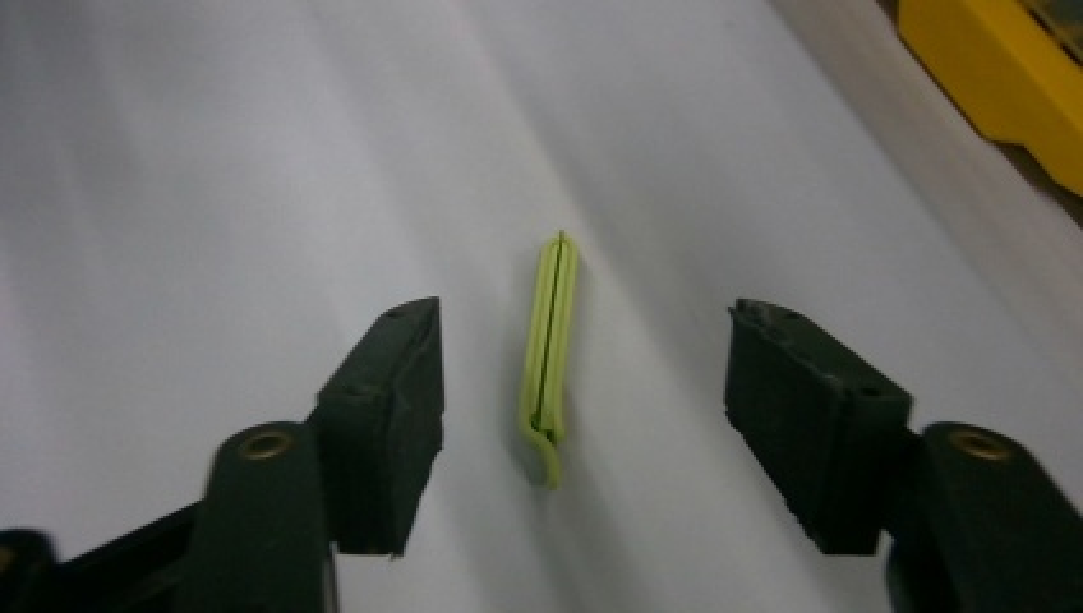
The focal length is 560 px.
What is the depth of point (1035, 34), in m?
0.170
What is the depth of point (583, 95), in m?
0.183
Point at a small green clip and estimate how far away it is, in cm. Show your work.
Position in the image: (550, 358)
Edges: (539, 452), (555, 235)
Size in the image = √((555 - 539)² + (452 - 235)²) = 218 px
True size ≈ 5.9 cm
Depth = focal length × true size / size in the image = 560 × 5.9 / 218 = 15.2 cm
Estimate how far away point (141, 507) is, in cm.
13.6
